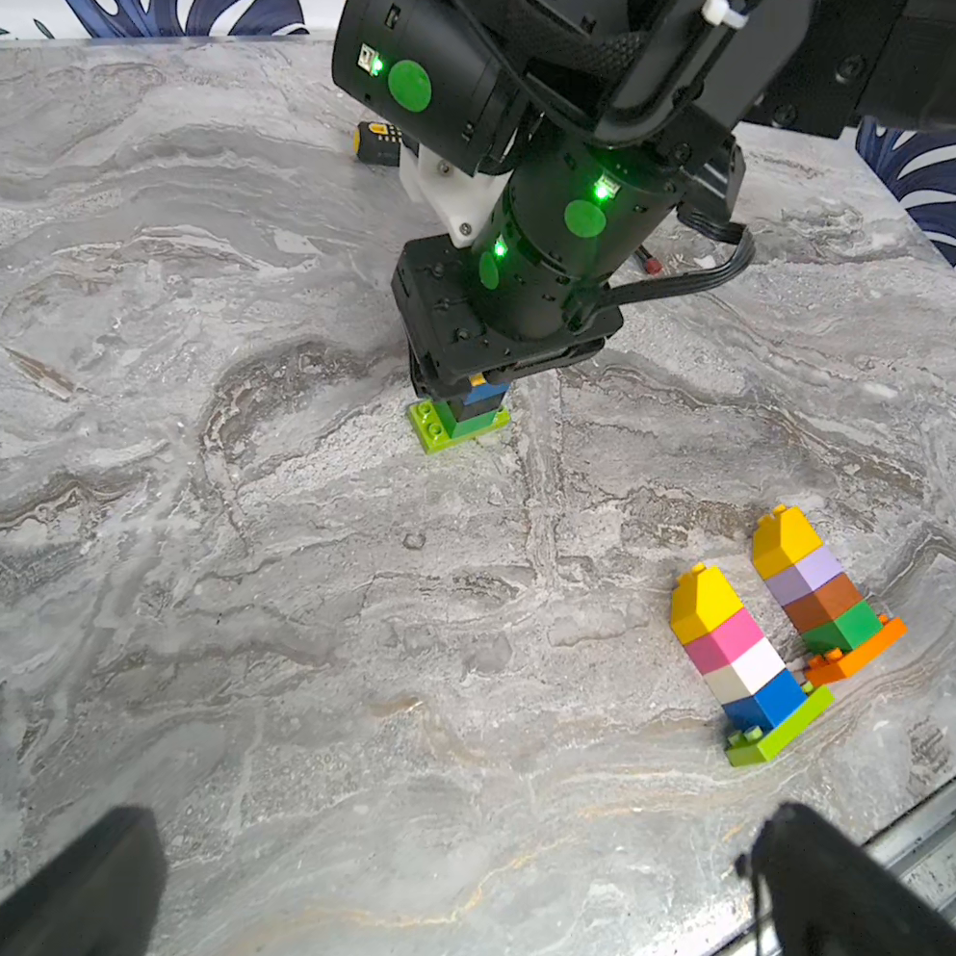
Operator: Which side of the fingers is the yellow brick seen at (x=706, y=603) on, and how far over? Report lengths in centimetres. Count right as positive.
Robot: 14.6
Operator: How far is the green brick seen at (x=840, y=635) from where the fingertips are? Report lengths in centimetres.
Robot: 38.6
Operator: Teleop check — nudging the hand 50 cm forward, would it still be short of the yellow brick seen at (x=706, y=603)? Answer yes or no.
Robot: no
